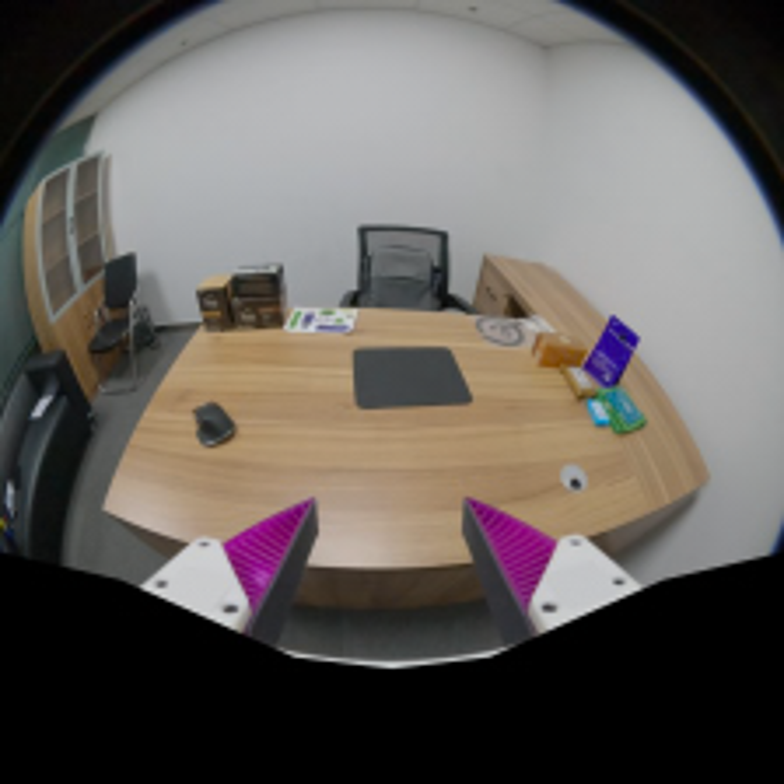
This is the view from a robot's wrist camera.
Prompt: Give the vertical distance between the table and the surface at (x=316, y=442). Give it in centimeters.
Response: It's 0.0cm up.

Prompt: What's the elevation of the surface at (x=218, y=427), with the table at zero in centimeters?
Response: Its height is 2.7cm.

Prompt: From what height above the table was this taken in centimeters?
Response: It's 45.4cm up.

